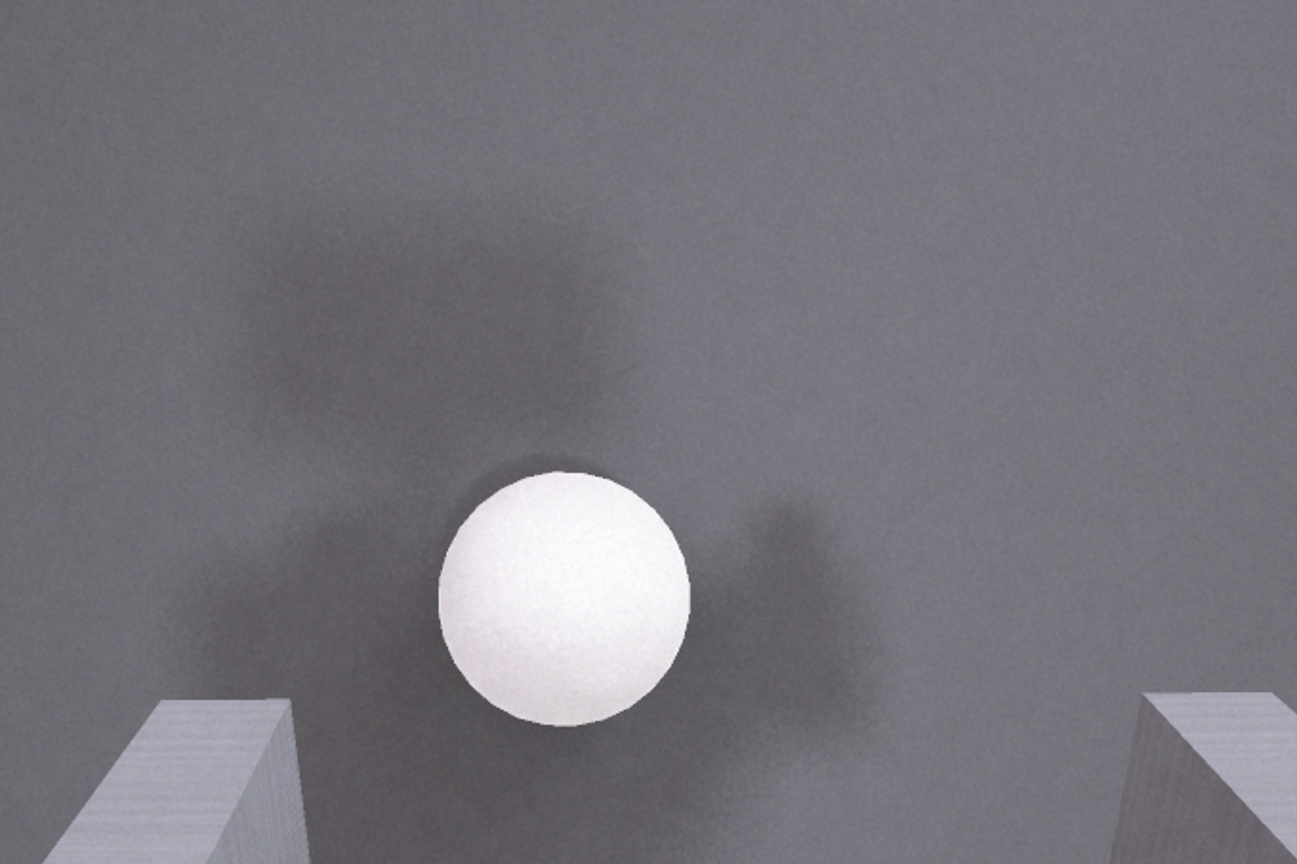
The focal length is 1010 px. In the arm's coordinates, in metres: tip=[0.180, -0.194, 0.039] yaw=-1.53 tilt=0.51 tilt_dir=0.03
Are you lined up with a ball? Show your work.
Ball: at (563, 599)
Where the gripper would land: (648, 707)
Gap right in the image ≈ -0.015 m
Gap up in the image ≈ 0.019 m
Image right, in the arm's axes = (cos(yaw), sin(yaw)) = (cos(-1.53), sin(-1.53)) = (0.041, -0.999)
Image up, in the arm's axes = (-sin(yaw), cos(yaw)) = (0.999, 0.041)
Move = gap right · image right + gap up · image up = -0.015 · (0.041, -0.999) + 0.019 · (0.999, 0.041) = (0.018, 0.016) m
Target = tip + move = (0.180, -0.194) + (0.018, 0.016) = (0.198, -0.178) m
Distance to move = √(0.018² + 0.016²) = 0.024 m
Lined up (within 0.02 m)? 0.024 ≥ 0.02, so no
